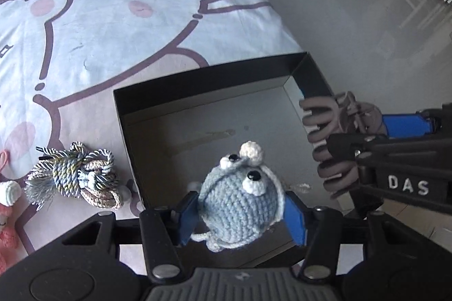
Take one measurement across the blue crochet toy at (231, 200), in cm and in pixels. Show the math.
Physical size ≈ 4.6 cm
Edges: (211, 170), (256, 238)
Apparent size = √((256 − 211)² + (238 − 170)²) = 82 px
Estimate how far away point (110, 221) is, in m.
0.08
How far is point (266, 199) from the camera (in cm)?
13.4
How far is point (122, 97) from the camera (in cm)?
19.4
